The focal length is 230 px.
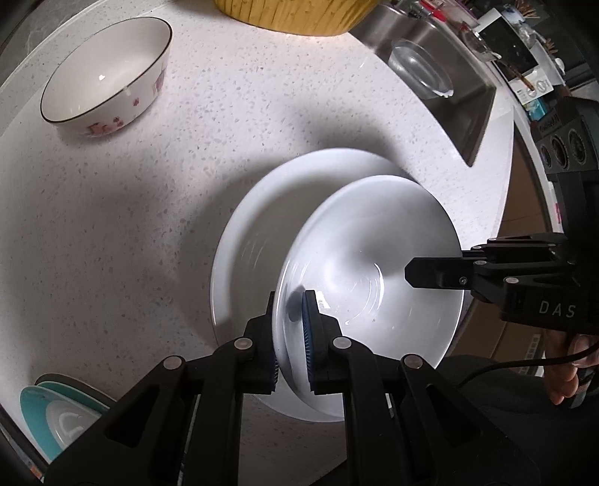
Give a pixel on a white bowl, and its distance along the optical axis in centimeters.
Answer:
[375,269], 15.0 centimeters

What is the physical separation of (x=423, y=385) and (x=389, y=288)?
105mm

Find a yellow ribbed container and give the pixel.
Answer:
(295, 15)

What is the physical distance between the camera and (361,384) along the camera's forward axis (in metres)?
0.052

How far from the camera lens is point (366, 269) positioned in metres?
0.149

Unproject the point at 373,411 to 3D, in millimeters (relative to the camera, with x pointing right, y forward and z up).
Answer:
(21, 43, -43)

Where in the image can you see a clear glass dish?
(419, 67)

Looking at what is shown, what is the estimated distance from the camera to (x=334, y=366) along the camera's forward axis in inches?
2.60

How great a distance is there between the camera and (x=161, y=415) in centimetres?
3.9

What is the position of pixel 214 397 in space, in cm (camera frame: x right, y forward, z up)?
(-2.0, 4.8, -4.2)

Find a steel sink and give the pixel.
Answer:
(452,73)

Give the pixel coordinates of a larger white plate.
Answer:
(254, 231)

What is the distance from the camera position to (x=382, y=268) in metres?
0.149

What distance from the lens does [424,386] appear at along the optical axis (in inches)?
1.92

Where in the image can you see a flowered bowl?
(109, 74)

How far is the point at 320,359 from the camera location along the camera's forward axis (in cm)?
6.9

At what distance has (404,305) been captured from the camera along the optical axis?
5.70 inches
